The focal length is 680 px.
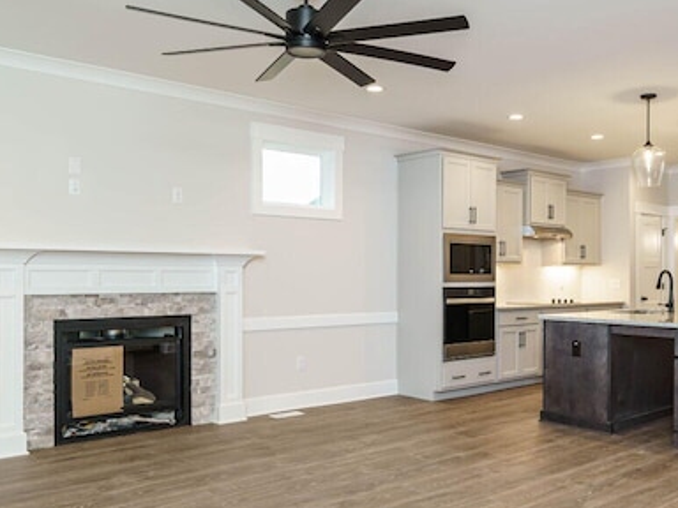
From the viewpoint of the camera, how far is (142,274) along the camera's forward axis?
17.5 ft

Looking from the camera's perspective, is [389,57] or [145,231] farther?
[145,231]

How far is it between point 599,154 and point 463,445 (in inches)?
186

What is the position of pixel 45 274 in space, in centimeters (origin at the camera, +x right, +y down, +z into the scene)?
(-200, 14, 494)

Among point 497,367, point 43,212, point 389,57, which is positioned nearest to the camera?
point 389,57

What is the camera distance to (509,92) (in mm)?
5412

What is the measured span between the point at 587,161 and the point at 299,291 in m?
4.48

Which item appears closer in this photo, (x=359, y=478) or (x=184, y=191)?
(x=359, y=478)

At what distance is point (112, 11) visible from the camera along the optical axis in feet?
13.2

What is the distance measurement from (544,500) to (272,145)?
3.82 m

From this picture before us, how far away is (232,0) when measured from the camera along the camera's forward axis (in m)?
3.77

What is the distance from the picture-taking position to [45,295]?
494 cm

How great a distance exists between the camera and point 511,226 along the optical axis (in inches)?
294

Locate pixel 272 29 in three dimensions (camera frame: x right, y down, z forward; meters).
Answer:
(-0.40, -1.39, 4.32)

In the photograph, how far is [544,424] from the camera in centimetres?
534

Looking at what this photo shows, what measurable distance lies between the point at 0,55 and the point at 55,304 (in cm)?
170

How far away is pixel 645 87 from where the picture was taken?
5.14 m

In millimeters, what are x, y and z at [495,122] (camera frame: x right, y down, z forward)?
(1517, -1270, 6513)

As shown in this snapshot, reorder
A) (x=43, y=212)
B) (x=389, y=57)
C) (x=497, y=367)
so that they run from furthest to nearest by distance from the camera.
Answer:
(x=497, y=367), (x=43, y=212), (x=389, y=57)

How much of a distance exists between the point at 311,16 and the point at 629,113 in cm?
390

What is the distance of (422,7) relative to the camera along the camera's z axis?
3.79m

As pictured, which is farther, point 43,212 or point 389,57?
point 43,212

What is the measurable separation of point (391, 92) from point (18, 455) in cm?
373
